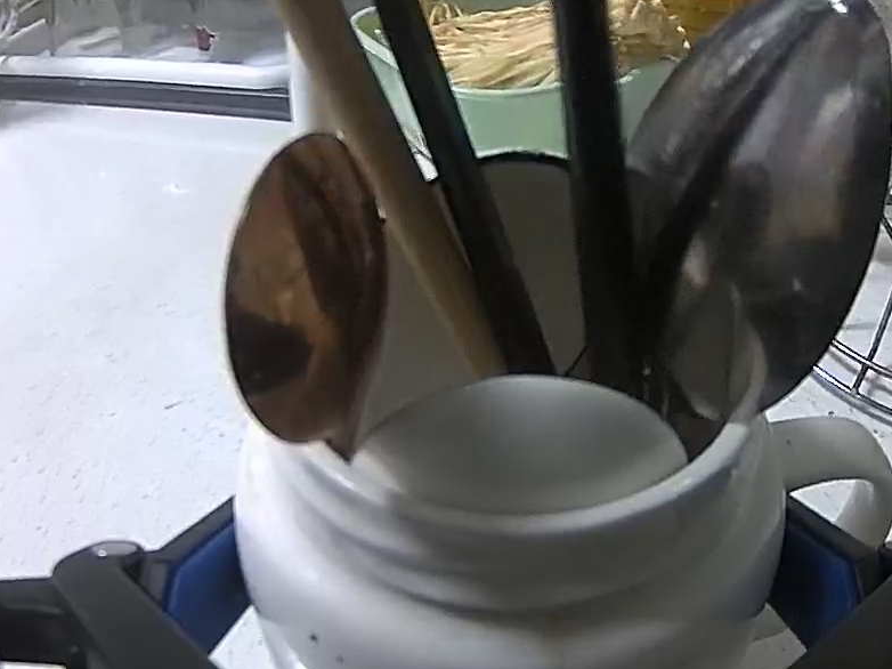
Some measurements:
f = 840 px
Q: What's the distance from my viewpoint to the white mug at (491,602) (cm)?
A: That's 8.1 cm.
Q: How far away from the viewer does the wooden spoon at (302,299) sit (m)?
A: Roughly 0.077 m.
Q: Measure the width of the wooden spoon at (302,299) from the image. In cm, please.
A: Just about 1.6 cm.
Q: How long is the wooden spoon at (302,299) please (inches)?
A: I'd say 1.2 in.
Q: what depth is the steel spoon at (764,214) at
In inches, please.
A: 3.1 in from the camera.
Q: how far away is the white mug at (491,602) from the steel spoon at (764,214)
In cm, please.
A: Approximately 4.7 cm.
